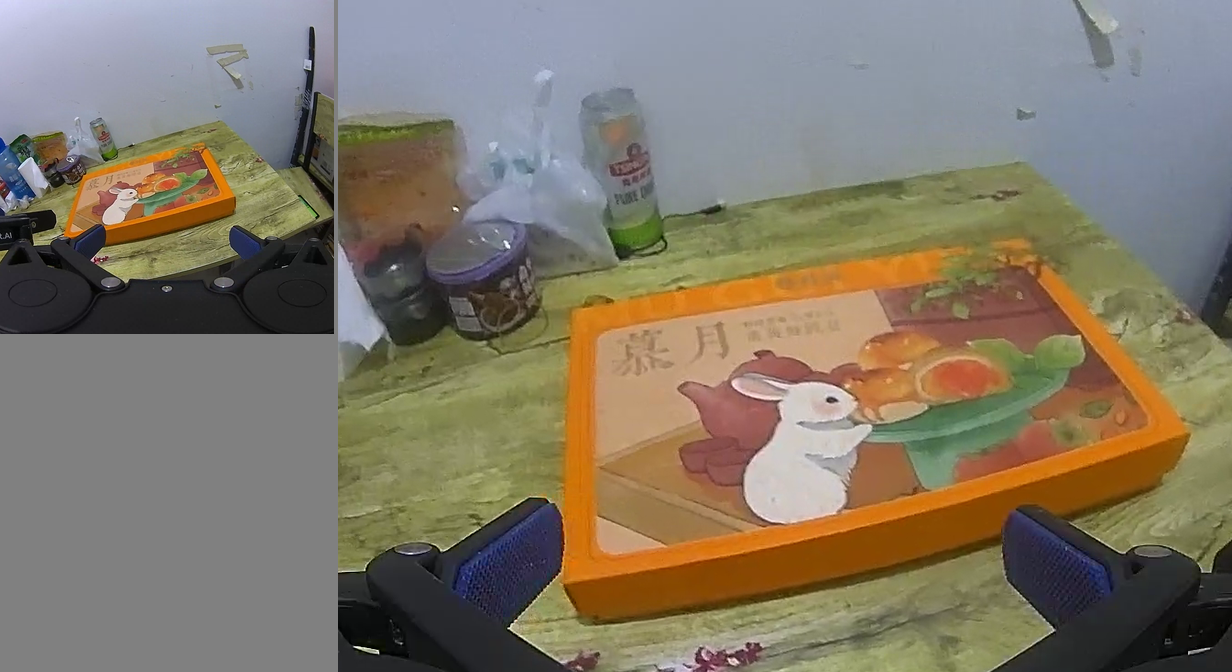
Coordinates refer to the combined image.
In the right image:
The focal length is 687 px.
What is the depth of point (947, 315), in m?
0.500
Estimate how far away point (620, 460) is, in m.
0.405
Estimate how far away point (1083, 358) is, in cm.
44.7
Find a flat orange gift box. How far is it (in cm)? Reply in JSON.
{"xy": [855, 414], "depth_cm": 42.9}
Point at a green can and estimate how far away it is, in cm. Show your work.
Location: (626, 171)
Edges: (593, 178), (653, 168)
Size in the image = √((653 − 593)² + (178 − 168)²) = 61 px
Real size ≈ 5.9 cm
Distance = focal length × real size ÷ size in the image = 687 × 5.9 ÷ 61 = 66.4 cm
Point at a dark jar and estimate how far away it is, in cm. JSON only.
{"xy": [484, 286], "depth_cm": 57.2}
